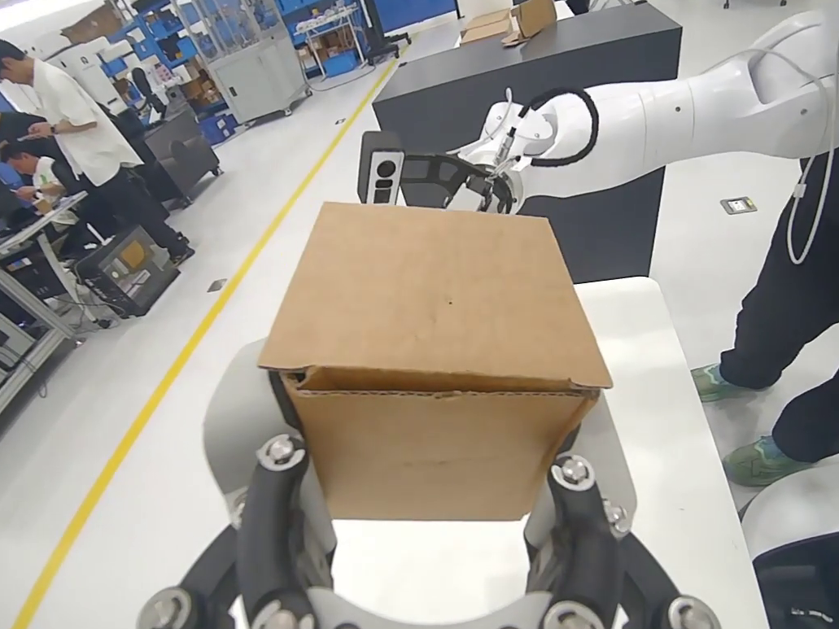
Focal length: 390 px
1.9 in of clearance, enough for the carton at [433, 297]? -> No
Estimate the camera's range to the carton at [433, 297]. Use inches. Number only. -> 4.2
